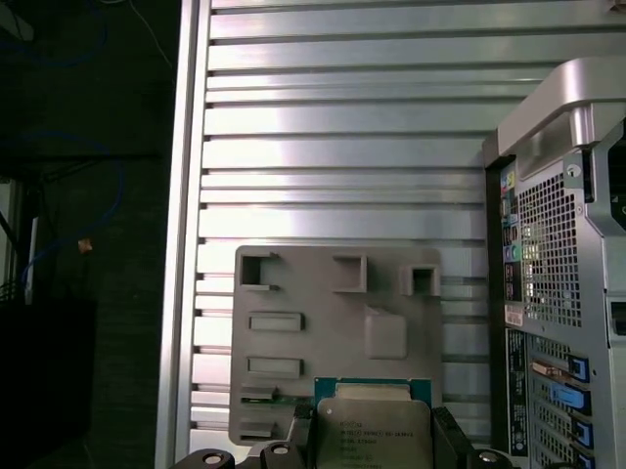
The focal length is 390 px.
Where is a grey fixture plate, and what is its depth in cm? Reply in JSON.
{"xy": [332, 314], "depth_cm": 40.4}
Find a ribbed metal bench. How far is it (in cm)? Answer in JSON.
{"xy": [341, 147], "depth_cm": 43.0}
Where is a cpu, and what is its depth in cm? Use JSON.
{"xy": [371, 435], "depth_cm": 14.0}
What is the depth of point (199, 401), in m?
0.416
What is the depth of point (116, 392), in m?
1.248
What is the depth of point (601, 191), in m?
0.253
